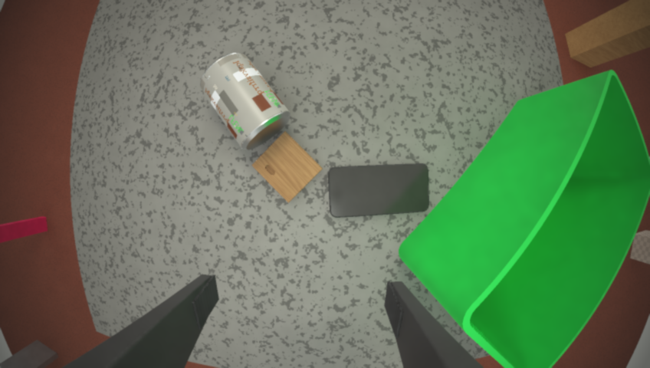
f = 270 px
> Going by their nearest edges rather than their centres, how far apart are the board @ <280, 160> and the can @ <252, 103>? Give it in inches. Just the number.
0.2
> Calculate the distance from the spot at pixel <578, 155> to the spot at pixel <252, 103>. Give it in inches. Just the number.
13.5
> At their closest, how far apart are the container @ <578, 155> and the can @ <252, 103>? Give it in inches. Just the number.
9.0
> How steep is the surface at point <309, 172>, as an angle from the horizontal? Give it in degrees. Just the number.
0
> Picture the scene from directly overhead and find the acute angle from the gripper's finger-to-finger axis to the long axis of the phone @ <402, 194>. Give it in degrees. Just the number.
4
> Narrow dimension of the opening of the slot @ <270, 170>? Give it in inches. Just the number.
0.3
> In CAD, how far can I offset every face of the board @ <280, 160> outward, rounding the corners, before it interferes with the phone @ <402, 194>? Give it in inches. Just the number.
0.3
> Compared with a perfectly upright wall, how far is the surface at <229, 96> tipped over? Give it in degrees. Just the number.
77
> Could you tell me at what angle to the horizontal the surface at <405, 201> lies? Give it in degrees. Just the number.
0
